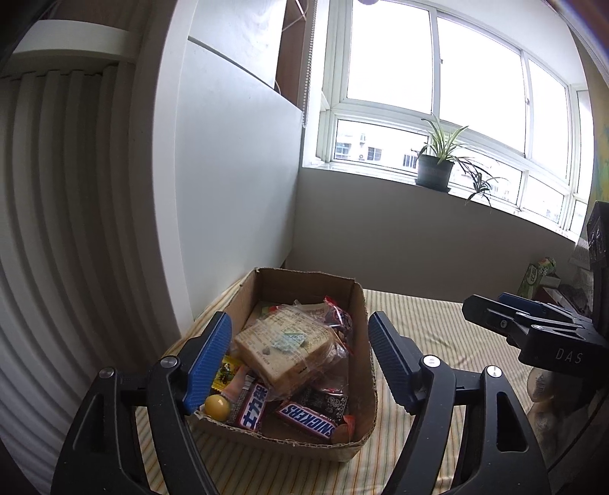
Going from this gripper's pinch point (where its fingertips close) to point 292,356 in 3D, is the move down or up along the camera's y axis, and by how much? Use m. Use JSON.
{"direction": "down", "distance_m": 0.064}

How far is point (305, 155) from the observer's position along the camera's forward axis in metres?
0.791

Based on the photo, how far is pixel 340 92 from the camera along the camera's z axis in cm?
122.0

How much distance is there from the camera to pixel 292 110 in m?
0.583

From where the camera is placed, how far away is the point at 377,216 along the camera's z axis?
2.570 ft

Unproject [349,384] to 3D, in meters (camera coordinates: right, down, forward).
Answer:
(0.057, 0.150, 0.233)

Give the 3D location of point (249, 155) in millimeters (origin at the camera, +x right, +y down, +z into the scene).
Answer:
(-93, -178, 395)

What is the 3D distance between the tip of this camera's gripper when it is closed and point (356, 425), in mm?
140

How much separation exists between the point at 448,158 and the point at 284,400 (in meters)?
0.857

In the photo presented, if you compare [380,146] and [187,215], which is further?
[380,146]

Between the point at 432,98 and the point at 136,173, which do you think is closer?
the point at 136,173

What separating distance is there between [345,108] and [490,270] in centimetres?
122.8

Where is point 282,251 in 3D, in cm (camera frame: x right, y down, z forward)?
(-5.7, -0.5, 76.9)

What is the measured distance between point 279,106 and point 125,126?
40.9 centimetres

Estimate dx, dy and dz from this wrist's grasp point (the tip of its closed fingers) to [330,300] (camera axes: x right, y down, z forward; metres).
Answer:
(0.042, 0.031, 0.190)

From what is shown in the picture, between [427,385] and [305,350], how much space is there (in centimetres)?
16.3

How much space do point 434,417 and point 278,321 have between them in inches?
8.78

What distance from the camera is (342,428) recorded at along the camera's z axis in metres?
0.161

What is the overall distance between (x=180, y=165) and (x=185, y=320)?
0.190 metres

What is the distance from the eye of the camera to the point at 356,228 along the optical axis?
0.815m

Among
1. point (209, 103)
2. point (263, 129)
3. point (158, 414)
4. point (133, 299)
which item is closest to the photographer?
point (158, 414)

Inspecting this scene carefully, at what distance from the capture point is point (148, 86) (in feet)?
0.457

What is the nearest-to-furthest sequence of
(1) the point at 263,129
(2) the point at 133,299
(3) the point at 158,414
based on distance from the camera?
1. (3) the point at 158,414
2. (2) the point at 133,299
3. (1) the point at 263,129

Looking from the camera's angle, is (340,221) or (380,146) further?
(380,146)

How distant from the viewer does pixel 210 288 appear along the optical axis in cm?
34.2

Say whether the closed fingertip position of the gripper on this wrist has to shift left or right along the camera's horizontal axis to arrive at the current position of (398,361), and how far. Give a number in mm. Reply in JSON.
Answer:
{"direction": "right", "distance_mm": 39}

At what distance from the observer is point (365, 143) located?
1.375m
